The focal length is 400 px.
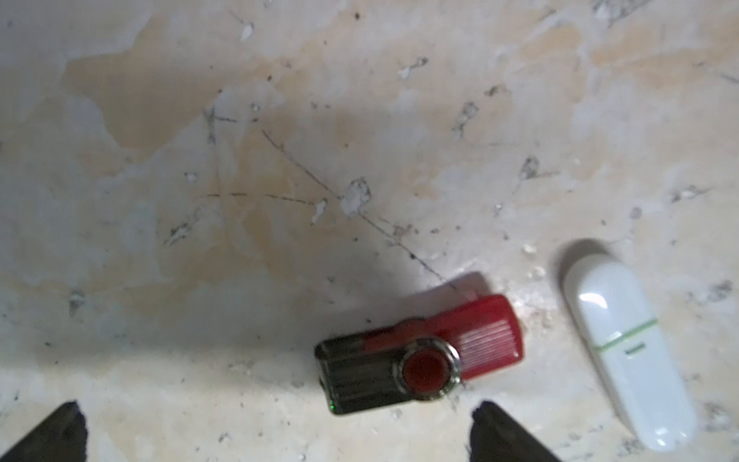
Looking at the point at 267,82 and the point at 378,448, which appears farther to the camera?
the point at 378,448

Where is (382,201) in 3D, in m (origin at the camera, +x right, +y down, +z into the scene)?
(0.002, -0.008, 0.111)

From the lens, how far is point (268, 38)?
95 mm

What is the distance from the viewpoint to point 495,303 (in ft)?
0.384

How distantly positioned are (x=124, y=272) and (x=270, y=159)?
0.175 ft

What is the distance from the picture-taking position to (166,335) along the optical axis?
0.112 metres

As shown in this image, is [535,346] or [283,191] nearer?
[283,191]

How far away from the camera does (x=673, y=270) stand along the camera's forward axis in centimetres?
12.9

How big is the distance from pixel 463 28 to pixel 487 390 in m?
0.096

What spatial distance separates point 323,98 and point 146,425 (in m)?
0.109

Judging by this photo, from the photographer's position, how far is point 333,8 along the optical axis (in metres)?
0.096

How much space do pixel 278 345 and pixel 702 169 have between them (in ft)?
0.399

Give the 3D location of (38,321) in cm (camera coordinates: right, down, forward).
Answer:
(-10.0, 2.6, 10.5)

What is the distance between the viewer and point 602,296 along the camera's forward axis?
0.388 feet

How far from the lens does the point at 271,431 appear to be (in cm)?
12.5

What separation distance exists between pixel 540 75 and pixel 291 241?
7.6 centimetres

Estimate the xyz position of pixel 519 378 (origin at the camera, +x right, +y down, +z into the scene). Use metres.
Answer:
(0.042, 0.040, 0.132)

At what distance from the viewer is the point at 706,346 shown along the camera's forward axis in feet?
0.447

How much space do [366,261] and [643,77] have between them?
0.082m

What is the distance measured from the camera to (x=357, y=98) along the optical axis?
0.103 meters
